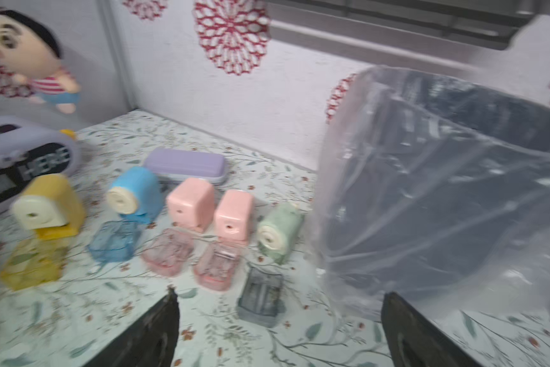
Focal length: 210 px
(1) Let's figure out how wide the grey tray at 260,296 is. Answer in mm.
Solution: around 65 mm
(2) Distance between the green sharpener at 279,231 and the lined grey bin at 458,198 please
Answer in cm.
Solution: around 21.5 cm
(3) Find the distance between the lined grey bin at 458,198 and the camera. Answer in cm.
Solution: around 16.9 cm
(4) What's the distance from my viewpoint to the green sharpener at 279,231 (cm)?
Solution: around 31.8 cm
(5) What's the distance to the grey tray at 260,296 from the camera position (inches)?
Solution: around 13.0 in
